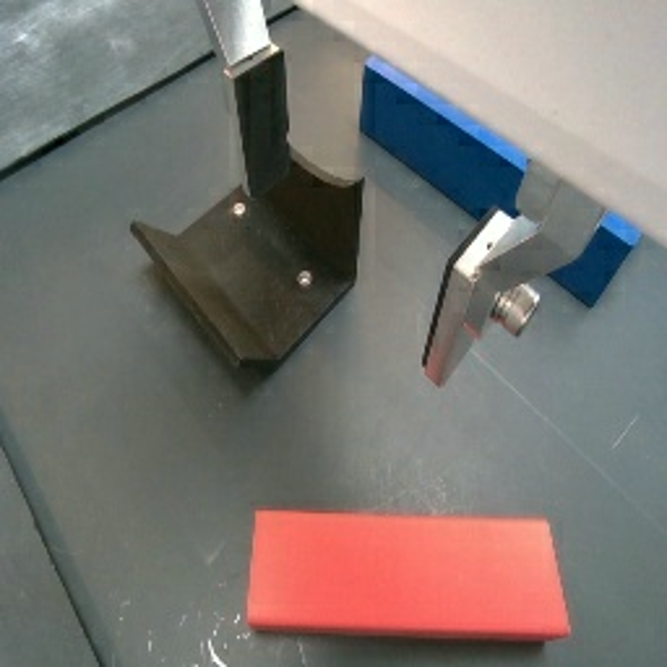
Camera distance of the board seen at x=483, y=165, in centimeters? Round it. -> about 31 centimeters
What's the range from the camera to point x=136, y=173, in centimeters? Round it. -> about 36 centimeters
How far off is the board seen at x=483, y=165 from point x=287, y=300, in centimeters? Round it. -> about 17 centimeters
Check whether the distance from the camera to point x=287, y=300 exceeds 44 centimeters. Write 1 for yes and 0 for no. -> 0
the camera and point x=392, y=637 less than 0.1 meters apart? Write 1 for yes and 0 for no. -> 0
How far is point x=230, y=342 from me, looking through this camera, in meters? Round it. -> about 0.24 meters
